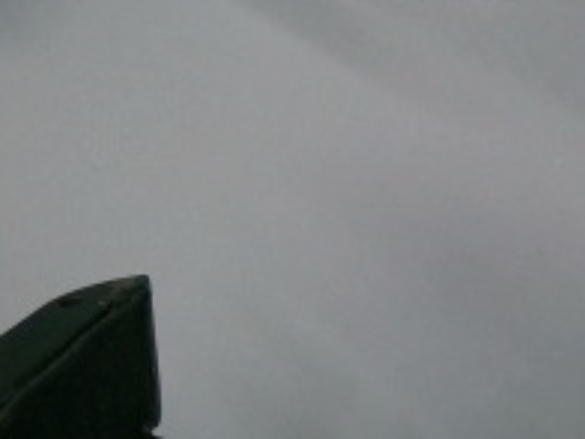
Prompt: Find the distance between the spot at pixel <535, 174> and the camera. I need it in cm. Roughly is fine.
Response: It's about 17 cm away.

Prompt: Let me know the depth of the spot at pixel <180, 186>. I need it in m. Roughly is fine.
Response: About 0.20 m.

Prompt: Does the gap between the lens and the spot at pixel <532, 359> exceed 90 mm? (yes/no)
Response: yes

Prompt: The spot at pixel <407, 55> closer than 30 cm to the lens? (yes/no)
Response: yes

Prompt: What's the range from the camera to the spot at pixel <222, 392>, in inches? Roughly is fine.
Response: About 6 in.

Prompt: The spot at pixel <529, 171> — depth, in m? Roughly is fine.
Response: Around 0.17 m.

